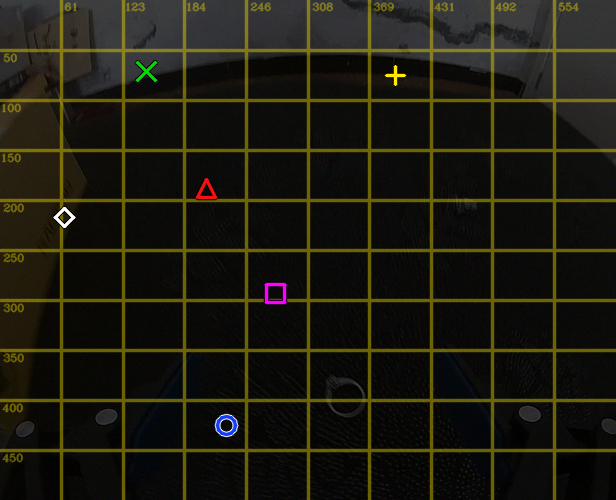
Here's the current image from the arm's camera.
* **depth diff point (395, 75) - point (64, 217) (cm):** 120.0
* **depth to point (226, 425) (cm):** 13.8
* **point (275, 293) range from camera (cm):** 18.4
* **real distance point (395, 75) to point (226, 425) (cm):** 166.8
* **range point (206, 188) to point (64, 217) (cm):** 12.8
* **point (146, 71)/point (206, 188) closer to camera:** point (206, 188)
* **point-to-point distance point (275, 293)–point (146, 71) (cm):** 158.8
